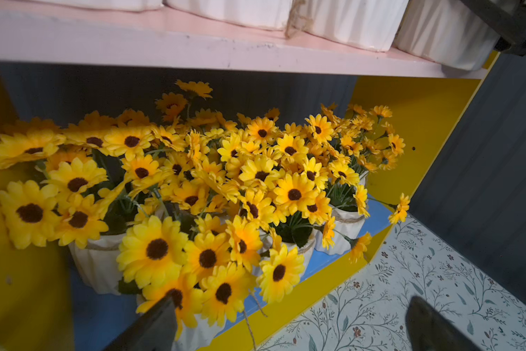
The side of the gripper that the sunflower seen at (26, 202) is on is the left.
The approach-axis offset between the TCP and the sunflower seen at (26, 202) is 2 inches.
